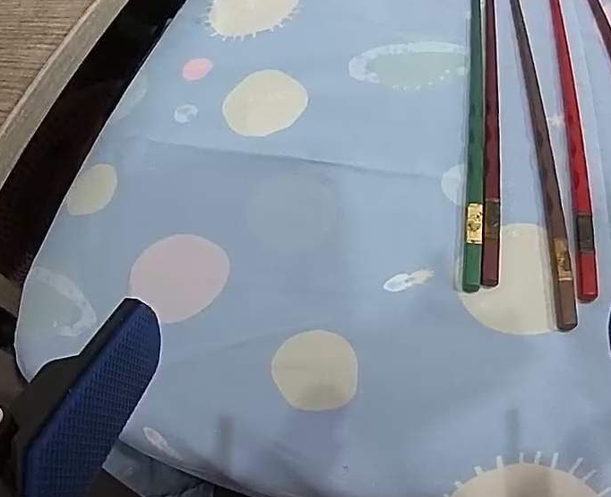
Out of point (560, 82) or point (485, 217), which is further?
point (560, 82)

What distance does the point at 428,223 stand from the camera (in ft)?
0.799

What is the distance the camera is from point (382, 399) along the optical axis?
21.3 centimetres

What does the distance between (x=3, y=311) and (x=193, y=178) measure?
176 mm

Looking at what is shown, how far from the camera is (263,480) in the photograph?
0.700ft

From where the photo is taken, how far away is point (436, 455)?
7.80 inches

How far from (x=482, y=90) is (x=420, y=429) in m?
0.173

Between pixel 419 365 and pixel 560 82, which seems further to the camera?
pixel 560 82

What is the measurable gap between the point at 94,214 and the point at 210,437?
13.8 centimetres

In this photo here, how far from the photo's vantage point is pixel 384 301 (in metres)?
0.232

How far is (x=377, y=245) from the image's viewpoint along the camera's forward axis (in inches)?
9.64

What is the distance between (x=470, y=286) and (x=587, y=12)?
0.196 m

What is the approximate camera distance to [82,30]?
0.885 ft

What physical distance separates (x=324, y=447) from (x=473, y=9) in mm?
255

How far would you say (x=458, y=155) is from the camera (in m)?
0.257

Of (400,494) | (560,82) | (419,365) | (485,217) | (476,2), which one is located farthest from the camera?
(476,2)

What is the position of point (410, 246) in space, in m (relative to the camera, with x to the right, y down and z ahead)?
(0.046, -0.001, 0.241)

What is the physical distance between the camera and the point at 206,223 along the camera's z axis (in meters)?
0.270

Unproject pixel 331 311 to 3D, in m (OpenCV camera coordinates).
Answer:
(0.010, 0.027, 0.235)

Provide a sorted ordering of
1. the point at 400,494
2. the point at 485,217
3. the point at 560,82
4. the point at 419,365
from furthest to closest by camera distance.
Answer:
the point at 560,82 > the point at 485,217 > the point at 419,365 > the point at 400,494

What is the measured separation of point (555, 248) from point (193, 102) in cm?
21.4

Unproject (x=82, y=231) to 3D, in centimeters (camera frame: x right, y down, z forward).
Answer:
(-12.2, -0.5, 28.5)

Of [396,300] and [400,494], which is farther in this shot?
[396,300]
